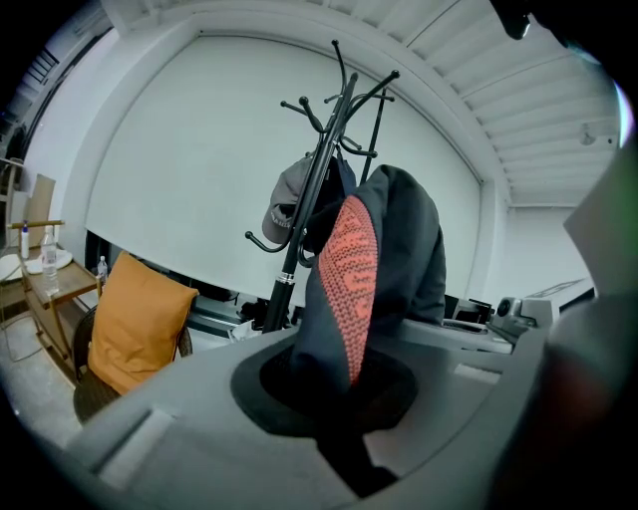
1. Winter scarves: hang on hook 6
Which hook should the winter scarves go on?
Hook 6
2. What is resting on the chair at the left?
An orange cushion is resting on the chair.
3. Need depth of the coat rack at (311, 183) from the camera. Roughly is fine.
I'd estimate 34 centimetres.
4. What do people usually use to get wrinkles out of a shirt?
An iron
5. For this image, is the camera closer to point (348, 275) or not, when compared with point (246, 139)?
Yes
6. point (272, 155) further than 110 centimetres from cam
No
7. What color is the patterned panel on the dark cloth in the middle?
Red
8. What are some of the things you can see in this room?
A coat rack, a cap and some bottles
